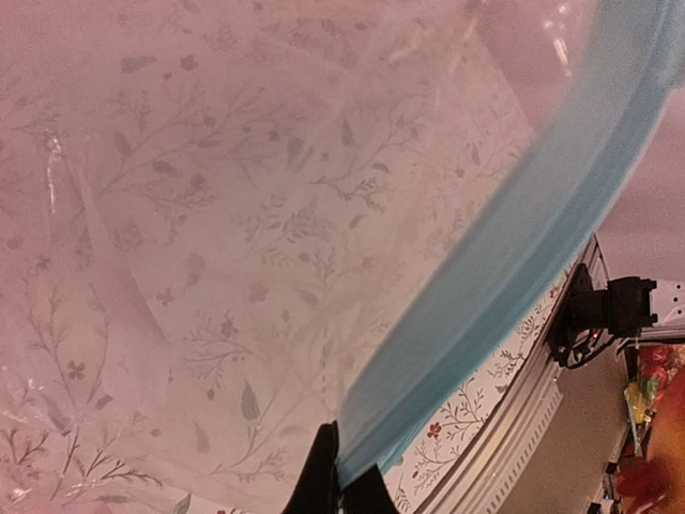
> please estimate depth for the point at 609,296
[A] 0.436 metres
[B] 0.680 metres
[C] 1.061 metres
A
> In three-dimensional space, how far apart are the point at 39,184 and the point at 306,185?
[A] 0.213 metres
[B] 0.462 metres
[C] 0.098 metres
A
> Where along the depth axis is the point at 253,317, counting from the camera?
[A] 0.261 metres
[B] 0.130 metres
[C] 0.064 metres
A
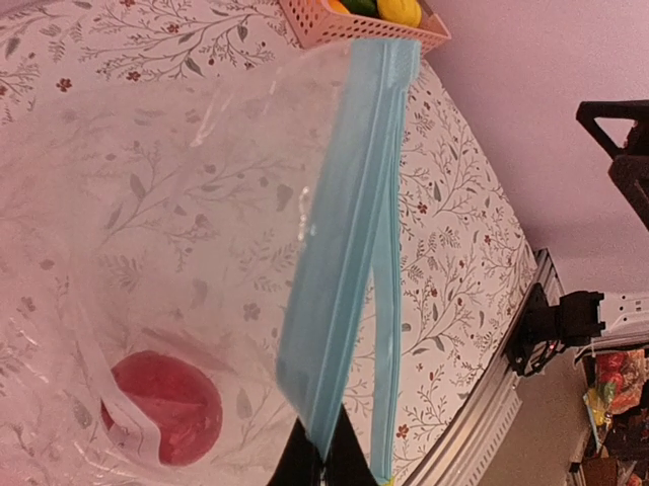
> please estimate depth for the point at 563,62
[A] 0.810 metres
[B] 0.458 metres
B
> In three-dimensional space, how far apart are the point at 441,144 and the point at 485,142?
[A] 0.394 metres
[B] 0.052 metres
[C] 0.102 metres
[D] 0.201 metres
D
> Where along the depth axis is the point at 53,386, counting from the camera?
[A] 0.137 metres
[B] 0.195 metres
B
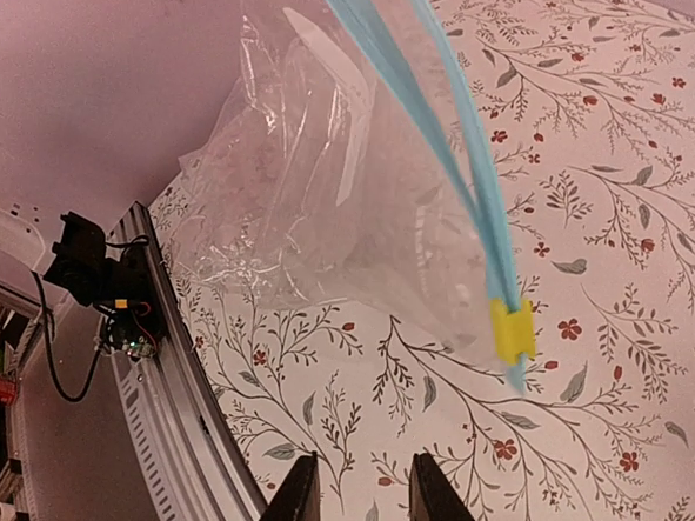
> please estimate depth for the point at 650,489
[A] 0.176 metres
[B] 0.354 metres
A
> In three-dimensional space, how far apart are the point at 490,361 and the point at 147,266?
[A] 0.238 metres
[B] 0.468 metres
[C] 0.655 metres
[D] 0.334 metres
B
> Where along the depth axis is the point at 490,361, counting from the camera?
[A] 0.152 metres
[B] 0.271 metres
B
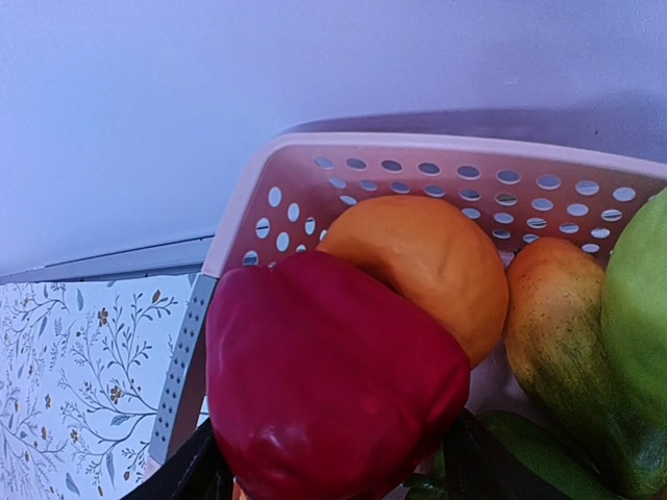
> please estimate depth for the point at 57,184
[A] 0.417 metres
[B] 0.202 metres
B
> In three-dimensional space, how far apart are the point at 322,81 and the point at 152,319?
[A] 0.217 metres
[B] 0.693 metres
[C] 0.388 metres
A
> Where along the depth axis is the point at 162,134, counting from the camera?
[A] 0.094 metres
[B] 0.163 metres
[C] 0.284 metres
[D] 0.054 metres
B
